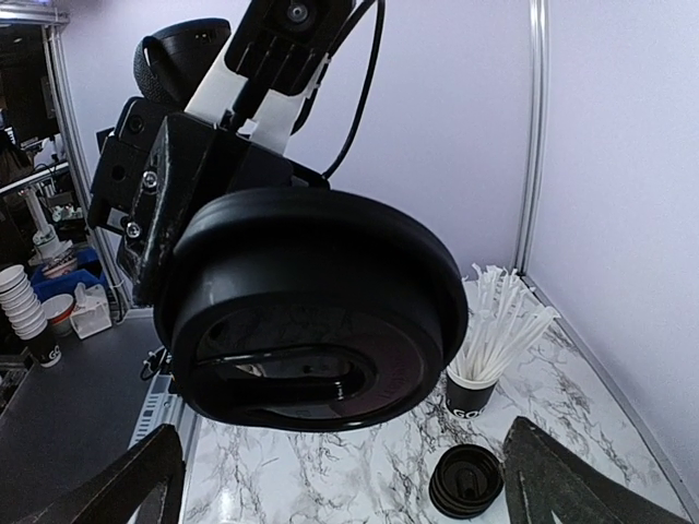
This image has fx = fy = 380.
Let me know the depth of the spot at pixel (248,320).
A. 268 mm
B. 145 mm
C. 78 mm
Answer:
C
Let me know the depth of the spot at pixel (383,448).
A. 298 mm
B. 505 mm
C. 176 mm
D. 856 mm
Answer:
B
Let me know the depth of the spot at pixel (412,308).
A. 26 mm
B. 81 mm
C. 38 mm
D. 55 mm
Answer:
B
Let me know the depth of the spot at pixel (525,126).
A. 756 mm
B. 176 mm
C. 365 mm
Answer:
A
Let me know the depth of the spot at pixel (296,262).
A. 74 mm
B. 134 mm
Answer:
A
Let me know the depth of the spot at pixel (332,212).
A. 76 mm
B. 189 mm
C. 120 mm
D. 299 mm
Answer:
A
